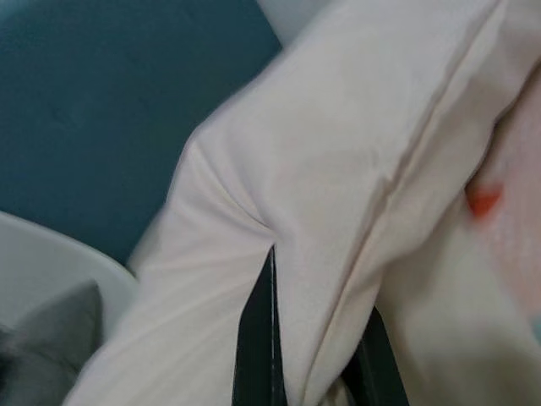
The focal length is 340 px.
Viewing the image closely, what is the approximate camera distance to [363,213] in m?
0.074

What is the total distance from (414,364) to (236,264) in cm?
6.3

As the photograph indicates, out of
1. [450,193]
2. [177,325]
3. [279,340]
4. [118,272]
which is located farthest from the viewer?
[118,272]

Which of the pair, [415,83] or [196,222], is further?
[196,222]

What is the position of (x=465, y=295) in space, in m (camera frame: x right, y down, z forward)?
(0.059, 0.030, 0.104)

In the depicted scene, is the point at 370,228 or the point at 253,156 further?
the point at 253,156

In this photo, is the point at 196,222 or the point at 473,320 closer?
the point at 473,320

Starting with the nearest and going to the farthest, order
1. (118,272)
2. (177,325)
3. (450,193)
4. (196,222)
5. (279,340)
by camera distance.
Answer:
(279,340) → (450,193) → (177,325) → (196,222) → (118,272)

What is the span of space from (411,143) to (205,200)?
0.091 m

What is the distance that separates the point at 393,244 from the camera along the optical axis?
7.3cm

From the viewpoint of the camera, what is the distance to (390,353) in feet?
0.209

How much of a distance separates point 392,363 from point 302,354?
0.055 feet

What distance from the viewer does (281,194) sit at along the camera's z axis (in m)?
0.091

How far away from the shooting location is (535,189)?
0.122m

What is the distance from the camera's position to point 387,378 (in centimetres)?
6.0

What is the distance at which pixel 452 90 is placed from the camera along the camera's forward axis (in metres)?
0.096

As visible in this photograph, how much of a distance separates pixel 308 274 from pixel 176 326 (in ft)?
0.218

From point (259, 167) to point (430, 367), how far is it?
7.8 cm

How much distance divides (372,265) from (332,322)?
0.015 metres

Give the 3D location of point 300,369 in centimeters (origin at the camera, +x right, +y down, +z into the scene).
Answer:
(0.5, 3.2, 6.3)

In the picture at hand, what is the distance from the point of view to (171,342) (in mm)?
110

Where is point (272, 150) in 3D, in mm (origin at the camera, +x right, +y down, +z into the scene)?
(1, -16, 115)

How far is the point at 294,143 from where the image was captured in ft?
0.365
